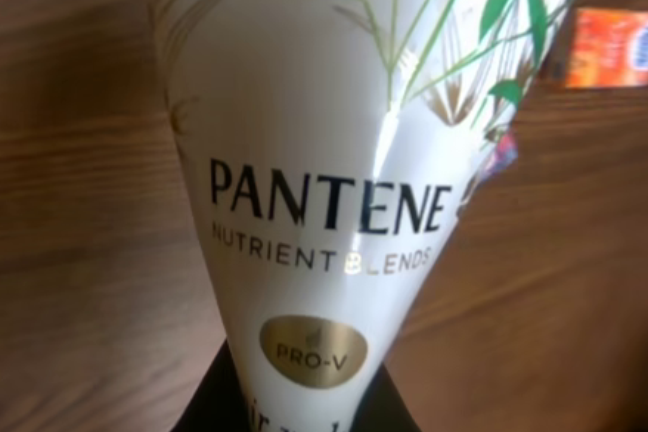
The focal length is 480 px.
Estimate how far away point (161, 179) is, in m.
0.29
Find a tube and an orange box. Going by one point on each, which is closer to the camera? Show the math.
Tube: pixel (300, 120), depth ≈ 5.4 cm
Orange box: pixel (617, 34), depth ≈ 32.5 cm
Compare the depths: 5.4 < 32.5
Closer to the camera: tube
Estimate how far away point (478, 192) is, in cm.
35.9
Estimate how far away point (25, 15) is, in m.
0.26
